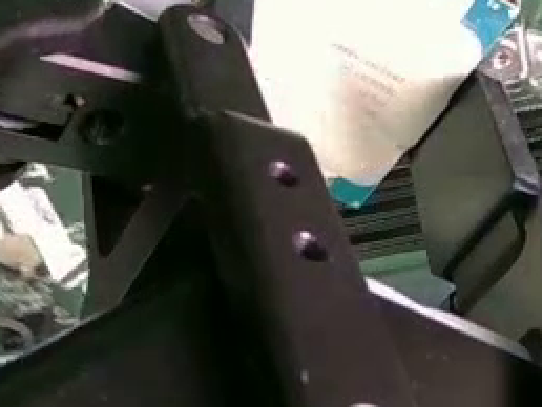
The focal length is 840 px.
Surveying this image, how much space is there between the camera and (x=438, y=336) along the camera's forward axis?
0.092 m

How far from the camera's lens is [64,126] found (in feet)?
0.354

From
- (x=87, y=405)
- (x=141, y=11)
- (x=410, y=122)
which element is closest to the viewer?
(x=87, y=405)

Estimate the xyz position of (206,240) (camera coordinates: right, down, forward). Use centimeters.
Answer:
(-0.7, 0.4, 8.9)

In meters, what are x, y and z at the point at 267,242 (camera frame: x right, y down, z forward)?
(0.000, 0.003, 0.079)

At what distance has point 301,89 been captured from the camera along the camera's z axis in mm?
154

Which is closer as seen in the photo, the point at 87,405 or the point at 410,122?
the point at 87,405

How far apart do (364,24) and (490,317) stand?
5.7 cm

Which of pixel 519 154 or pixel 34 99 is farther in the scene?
pixel 519 154

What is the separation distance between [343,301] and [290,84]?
82 mm

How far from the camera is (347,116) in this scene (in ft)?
0.520

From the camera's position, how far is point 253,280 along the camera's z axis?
76mm

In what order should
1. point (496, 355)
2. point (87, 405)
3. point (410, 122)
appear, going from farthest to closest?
point (410, 122)
point (496, 355)
point (87, 405)

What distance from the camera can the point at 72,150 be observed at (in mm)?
109

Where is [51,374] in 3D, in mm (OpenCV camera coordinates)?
(-17, 13, 68)

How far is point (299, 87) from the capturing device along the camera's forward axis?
154 mm

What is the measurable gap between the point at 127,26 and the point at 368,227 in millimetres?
143

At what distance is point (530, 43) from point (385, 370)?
158mm

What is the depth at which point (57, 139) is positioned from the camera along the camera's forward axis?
0.108 meters

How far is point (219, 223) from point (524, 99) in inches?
6.17

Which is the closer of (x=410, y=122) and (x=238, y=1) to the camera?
(x=238, y=1)

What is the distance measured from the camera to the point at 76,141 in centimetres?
10.9

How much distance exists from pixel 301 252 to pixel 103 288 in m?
0.037
